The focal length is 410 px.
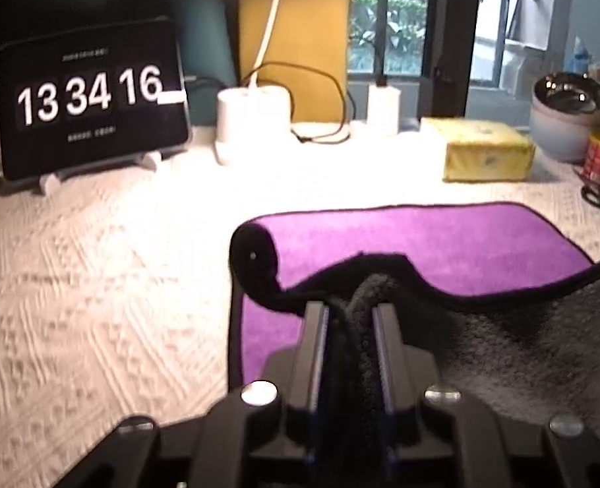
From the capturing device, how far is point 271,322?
249 mm

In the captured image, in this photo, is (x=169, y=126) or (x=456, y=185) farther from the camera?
(x=169, y=126)

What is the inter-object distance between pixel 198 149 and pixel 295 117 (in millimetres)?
139

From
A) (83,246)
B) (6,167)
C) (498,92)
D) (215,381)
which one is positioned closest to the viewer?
(215,381)

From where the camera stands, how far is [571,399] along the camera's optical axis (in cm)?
12.0

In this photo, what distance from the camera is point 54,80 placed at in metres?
0.396

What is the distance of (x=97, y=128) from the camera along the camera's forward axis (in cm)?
42.7

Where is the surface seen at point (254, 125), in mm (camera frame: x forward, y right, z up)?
(472, -57, 142)

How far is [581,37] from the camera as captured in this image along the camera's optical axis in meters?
1.724

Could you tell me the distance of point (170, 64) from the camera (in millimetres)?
458

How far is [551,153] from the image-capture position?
482mm

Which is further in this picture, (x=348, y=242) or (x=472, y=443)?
(x=348, y=242)

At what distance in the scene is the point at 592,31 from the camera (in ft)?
5.512

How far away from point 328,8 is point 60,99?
0.344 m

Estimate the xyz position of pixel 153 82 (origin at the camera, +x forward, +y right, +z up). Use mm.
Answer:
(451, -187, 195)

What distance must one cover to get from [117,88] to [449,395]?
490mm

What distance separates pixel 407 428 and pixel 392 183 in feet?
1.232
